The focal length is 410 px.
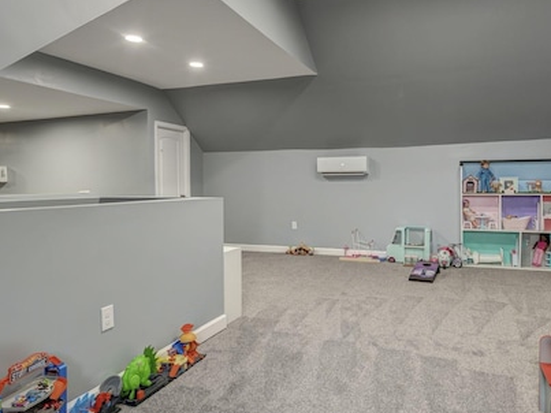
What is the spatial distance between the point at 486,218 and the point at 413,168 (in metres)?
1.13

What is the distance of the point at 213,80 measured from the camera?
479 centimetres

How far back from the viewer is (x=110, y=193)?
5813 millimetres

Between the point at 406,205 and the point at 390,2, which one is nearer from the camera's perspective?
the point at 390,2

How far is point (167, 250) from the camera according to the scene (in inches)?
100

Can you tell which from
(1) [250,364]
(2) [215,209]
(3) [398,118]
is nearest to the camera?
(1) [250,364]

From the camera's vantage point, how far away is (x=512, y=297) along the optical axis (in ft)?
11.8

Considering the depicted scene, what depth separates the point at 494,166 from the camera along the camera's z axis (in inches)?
198

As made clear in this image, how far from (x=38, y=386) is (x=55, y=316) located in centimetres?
29

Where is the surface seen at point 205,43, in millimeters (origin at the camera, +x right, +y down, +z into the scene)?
(-559, -1349, 3434)

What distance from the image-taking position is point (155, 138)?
5555 mm

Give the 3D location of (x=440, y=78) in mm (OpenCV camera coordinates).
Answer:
(1816, -1400, 4296)

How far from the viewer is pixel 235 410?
200 centimetres

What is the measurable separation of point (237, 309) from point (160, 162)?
3.10 meters

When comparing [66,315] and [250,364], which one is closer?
[66,315]

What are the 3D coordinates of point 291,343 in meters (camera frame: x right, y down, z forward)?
(0.12, 0.91, 2.74)

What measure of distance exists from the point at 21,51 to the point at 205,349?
6.35 ft

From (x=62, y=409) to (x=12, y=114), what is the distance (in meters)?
5.01

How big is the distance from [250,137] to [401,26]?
2.89 m

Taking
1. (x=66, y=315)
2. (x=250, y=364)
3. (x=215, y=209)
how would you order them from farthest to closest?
(x=215, y=209)
(x=250, y=364)
(x=66, y=315)

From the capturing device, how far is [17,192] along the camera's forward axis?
6493mm

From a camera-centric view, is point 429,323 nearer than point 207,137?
Yes

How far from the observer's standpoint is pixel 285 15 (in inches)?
141
